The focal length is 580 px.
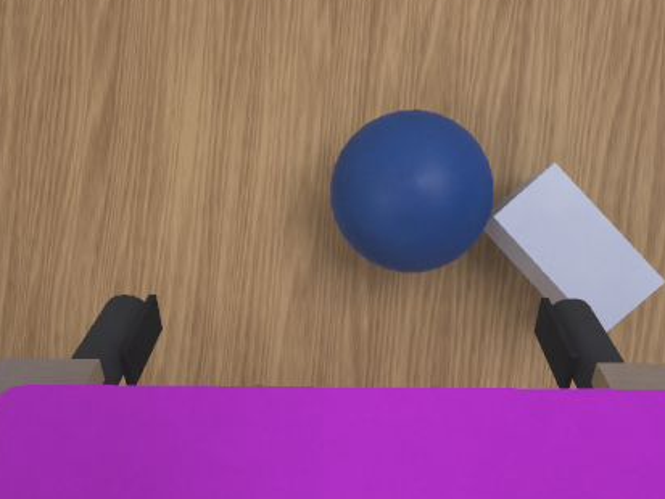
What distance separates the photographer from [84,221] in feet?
0.96

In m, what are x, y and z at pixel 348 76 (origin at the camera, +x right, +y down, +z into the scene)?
(0.008, -0.082, 0.278)

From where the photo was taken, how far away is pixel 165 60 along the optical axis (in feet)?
0.94

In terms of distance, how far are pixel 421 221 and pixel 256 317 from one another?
108 millimetres

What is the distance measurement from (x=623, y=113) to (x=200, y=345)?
0.742 ft

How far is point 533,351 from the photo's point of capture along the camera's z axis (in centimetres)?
26.7

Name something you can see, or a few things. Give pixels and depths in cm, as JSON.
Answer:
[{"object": "ball", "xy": [411, 190], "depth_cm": 20.8}, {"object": "block", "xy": [570, 247], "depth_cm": 22.0}]

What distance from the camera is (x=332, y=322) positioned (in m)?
0.28

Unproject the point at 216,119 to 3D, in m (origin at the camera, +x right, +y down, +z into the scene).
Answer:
(-0.056, -0.063, 0.285)

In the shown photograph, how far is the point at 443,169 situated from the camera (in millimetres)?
209

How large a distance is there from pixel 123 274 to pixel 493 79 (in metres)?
0.20

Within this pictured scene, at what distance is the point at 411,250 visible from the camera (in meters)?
0.22

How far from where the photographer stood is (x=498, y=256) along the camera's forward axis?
0.27m

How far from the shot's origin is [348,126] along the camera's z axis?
277mm

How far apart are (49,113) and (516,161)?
0.750 feet
